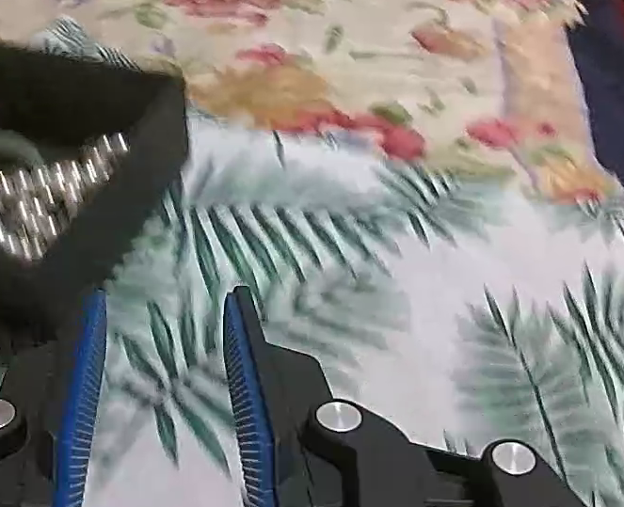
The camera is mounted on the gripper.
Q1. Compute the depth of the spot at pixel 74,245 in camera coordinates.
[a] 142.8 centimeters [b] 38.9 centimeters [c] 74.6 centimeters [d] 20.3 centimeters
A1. [d]

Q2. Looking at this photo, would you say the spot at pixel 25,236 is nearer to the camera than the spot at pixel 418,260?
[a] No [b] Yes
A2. [b]

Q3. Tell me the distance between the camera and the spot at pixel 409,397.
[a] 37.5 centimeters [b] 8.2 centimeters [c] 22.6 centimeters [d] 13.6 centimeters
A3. [c]

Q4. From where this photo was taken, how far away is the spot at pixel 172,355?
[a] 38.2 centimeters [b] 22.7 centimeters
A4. [b]

